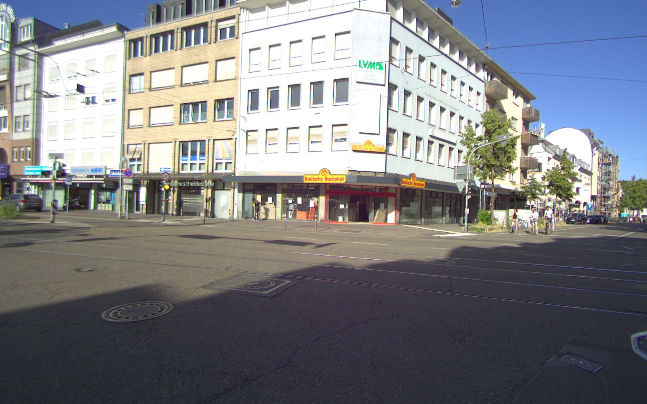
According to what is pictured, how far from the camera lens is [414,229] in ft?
64.2

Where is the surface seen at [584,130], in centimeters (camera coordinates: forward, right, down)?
(7874, 6141, -1691)

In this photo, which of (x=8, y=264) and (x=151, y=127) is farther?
(x=151, y=127)

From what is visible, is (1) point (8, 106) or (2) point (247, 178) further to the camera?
(1) point (8, 106)

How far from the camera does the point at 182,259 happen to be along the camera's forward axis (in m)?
7.25

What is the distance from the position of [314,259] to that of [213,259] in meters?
2.33

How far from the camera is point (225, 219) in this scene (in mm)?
20685

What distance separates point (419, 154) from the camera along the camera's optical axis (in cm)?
2651

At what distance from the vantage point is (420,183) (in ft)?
77.1

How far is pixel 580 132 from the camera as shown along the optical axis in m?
77.5

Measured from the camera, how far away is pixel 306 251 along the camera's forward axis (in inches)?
361

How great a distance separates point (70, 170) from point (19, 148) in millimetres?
11604

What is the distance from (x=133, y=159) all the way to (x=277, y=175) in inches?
670

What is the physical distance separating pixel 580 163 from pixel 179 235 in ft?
283

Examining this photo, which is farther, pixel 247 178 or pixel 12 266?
pixel 247 178

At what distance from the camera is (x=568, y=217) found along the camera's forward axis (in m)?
47.7

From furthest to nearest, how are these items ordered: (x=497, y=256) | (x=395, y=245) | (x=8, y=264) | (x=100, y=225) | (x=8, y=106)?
1. (x=8, y=106)
2. (x=100, y=225)
3. (x=395, y=245)
4. (x=497, y=256)
5. (x=8, y=264)

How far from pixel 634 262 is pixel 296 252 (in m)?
9.45

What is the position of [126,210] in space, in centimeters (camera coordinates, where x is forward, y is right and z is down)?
(2792, -1676, 51)

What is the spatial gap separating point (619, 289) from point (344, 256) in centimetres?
561

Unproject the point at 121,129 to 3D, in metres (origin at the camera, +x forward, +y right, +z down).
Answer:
(31.20, -19.27, -6.74)

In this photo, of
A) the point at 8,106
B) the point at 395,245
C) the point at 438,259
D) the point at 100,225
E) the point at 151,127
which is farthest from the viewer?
the point at 8,106

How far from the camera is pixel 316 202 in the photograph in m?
23.4
